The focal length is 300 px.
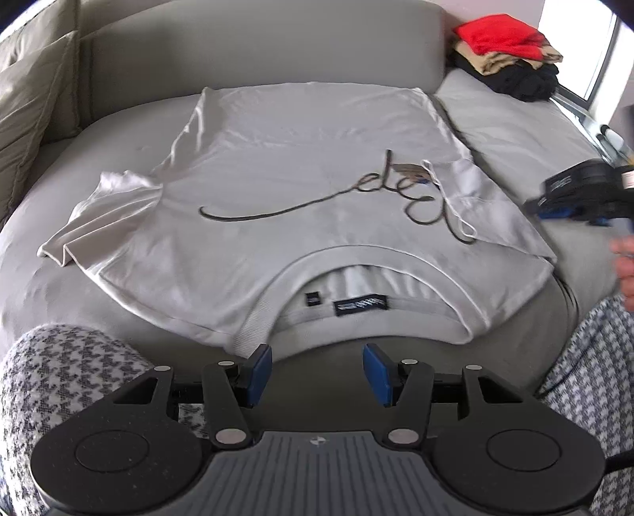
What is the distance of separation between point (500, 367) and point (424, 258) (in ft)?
0.336

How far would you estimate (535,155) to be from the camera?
0.324m

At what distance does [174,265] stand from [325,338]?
127 millimetres

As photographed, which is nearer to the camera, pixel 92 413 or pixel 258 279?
pixel 92 413

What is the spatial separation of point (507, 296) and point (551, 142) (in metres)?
0.346

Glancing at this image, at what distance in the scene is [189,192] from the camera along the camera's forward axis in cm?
27.2

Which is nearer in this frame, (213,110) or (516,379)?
(516,379)

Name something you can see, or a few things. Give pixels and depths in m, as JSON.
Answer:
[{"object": "sofa backrest", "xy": [253, 51], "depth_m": 0.469}, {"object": "white T-shirt", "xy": [285, 190], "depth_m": 0.276}]

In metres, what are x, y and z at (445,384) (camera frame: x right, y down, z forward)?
(0.042, 0.035, 0.086)

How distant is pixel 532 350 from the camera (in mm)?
187

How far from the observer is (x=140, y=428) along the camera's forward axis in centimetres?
5.5

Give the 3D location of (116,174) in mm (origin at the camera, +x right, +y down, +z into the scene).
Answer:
(-248, -125, 280)

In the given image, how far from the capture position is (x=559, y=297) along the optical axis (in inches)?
8.84

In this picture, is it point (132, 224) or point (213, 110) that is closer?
point (132, 224)

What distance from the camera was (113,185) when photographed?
27.6 centimetres

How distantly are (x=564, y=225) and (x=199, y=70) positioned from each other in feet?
2.338

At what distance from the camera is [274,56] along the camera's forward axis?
1.573 ft

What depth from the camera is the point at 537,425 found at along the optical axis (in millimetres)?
52
